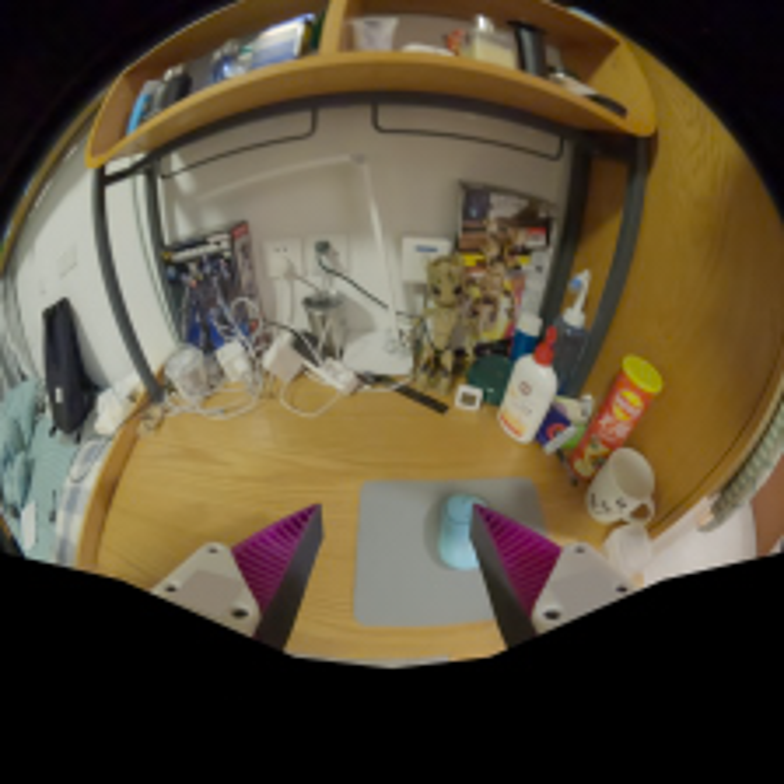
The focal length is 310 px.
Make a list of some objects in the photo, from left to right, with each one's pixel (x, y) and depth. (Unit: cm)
- white cable: [173, 407]; 51.9 cm
- white power adapter: [232, 358]; 56.3 cm
- white power adapter: [281, 358]; 54.8 cm
- gray mat: [400, 579]; 32.5 cm
- light blue bottle: [453, 537]; 33.5 cm
- white glue bottle: [530, 393]; 42.0 cm
- light blue bottle: [572, 341]; 47.7 cm
- white mug: [624, 481]; 35.6 cm
- red chip can: [638, 383]; 28.8 cm

